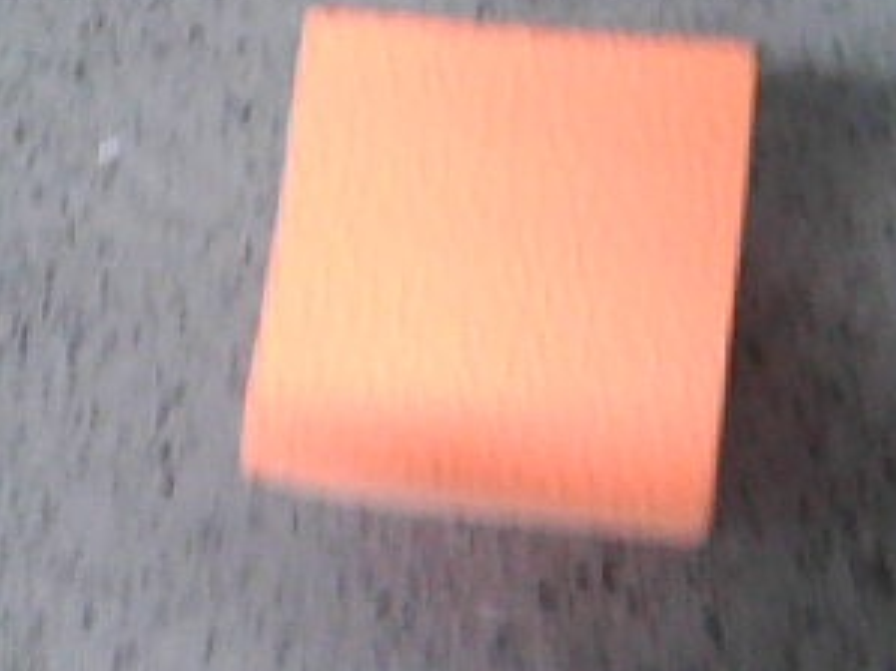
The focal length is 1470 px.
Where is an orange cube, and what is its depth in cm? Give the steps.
Location: (501, 283)
Opposite edges: (274, 247), (736, 295)
Apparent size = √((736 − 274)² + (295 − 247)²) = 464 px
Physical size ≈ 6.0 cm
Depth = focal length × physical size / apparent size = 1470 × 6.0 / 464 = 19.0 cm
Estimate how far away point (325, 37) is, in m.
0.200
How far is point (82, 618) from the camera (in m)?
0.246
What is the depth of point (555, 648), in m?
0.236
